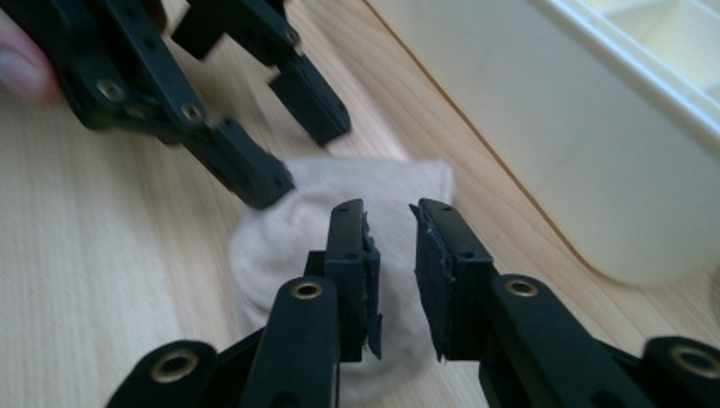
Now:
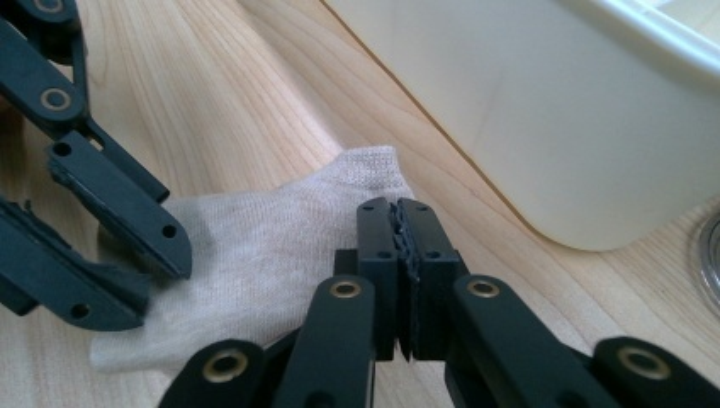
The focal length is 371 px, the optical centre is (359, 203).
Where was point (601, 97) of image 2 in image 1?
[671, 173]
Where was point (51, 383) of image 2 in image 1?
hidden
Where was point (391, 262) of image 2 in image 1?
on the gripper
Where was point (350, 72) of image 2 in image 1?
[426, 109]
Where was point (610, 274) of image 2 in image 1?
[647, 306]
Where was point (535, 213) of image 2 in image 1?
[590, 250]
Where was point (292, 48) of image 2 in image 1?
[375, 82]
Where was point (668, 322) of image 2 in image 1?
hidden
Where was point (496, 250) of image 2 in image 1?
[554, 278]
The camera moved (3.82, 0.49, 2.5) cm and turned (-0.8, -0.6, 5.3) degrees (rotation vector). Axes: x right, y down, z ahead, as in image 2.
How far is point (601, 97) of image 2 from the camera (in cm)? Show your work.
In image 1: (671, 173)
Lens distortion: small
Corrected for the turn = (671, 173) rotated by (0.8, 0.6, -5.3) degrees = (674, 138)
Disparity in x = 674 − 601 = 73 px
Pixels from centre = 674 − 359 = 315 px
Depth = (focal length × move right − pixels from centre × move ahead) ÷ disparity = (371 × 3.82 − 315 × 2.5) ÷ 73 = (1417.22 − 787.5) ÷ 73 = 629.72 ÷ 73 = 8.6 cm
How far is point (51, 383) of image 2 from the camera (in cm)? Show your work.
In image 1: hidden, so can't triangulate
Estimated depth ≈ 10.4 cm
